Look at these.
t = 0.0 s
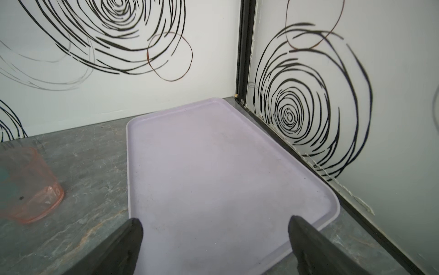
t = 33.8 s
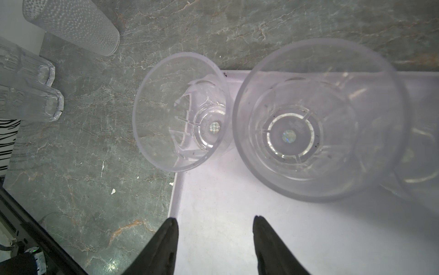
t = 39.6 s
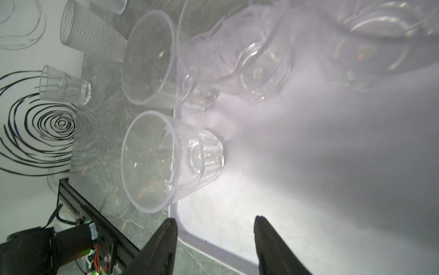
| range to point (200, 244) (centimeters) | 20.1 |
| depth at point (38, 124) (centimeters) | 49.0 |
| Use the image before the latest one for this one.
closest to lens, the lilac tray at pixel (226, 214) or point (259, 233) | point (259, 233) |
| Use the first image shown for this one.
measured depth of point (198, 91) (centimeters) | 49.8 |
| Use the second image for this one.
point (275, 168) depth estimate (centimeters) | 17.0 |
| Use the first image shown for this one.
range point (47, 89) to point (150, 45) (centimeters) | 27.3 |
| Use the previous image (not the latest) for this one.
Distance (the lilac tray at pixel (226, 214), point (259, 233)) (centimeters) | 10.9 |
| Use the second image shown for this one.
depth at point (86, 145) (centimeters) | 28.8 |
